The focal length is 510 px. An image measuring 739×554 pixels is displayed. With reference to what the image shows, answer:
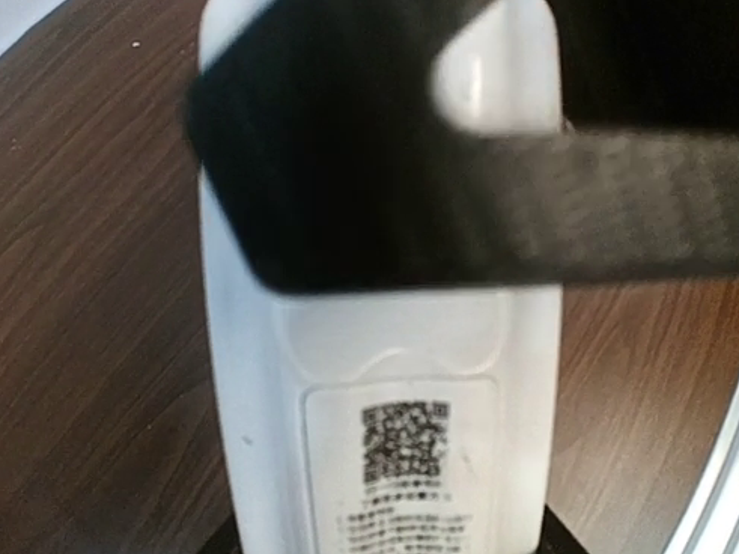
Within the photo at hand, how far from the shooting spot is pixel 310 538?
65 millimetres

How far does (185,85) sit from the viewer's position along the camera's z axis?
1.191 feet

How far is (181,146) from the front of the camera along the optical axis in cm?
33.9

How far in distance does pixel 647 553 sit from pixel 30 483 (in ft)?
1.21

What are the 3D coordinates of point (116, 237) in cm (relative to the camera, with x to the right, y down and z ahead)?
(-17.0, -2.6, 31.2)

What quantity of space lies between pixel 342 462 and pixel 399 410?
0.01m

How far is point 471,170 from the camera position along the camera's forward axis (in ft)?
0.14

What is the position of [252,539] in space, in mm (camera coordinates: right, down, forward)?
(-18, 40, 70)

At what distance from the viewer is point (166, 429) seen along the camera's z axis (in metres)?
0.26

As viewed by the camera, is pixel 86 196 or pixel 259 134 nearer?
pixel 259 134

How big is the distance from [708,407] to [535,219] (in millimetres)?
304

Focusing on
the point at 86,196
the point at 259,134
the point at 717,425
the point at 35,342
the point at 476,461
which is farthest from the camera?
the point at 86,196

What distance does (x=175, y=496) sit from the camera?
25.0 centimetres

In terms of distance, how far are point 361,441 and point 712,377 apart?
301 mm

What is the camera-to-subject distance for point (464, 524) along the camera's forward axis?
0.07m

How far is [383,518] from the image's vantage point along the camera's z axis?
6.4 centimetres

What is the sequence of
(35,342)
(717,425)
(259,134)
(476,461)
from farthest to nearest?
(35,342) → (717,425) → (476,461) → (259,134)

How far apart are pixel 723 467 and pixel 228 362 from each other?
12.33 inches

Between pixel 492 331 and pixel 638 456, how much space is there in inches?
10.00

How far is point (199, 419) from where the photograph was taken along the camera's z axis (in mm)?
267

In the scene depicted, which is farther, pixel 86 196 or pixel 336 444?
pixel 86 196

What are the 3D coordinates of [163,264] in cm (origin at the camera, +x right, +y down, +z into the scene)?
(-13.1, -0.8, 30.4)

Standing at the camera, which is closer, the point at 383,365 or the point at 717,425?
the point at 383,365
